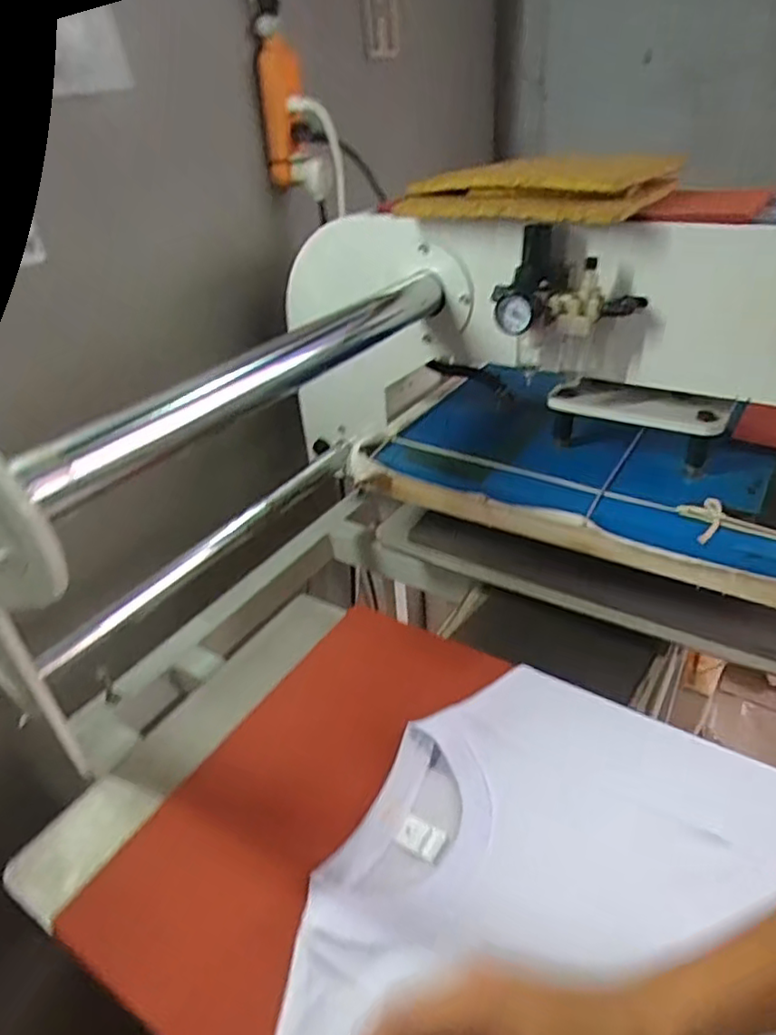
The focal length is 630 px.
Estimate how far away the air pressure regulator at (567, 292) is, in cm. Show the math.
Opposite edges: (491, 299), (648, 299)
Physical span ≈ 15.9 cm
Span in the image = 648 - 491 = 157 px
Distance from the camera = focal length * physical span / span in the image = 630 * 15.9 / 157 = 63.8 cm
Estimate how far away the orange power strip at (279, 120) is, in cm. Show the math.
Opposite edges: (273, 33), (288, 187)
Physical span ≈ 21.6 cm
Span in the image = sqrt((288 - 273)^2 + (187 - 33)^2) = 155 px
Distance from the camera = focal length * physical span / span in the image = 630 * 21.6 / 155 = 87.8 cm
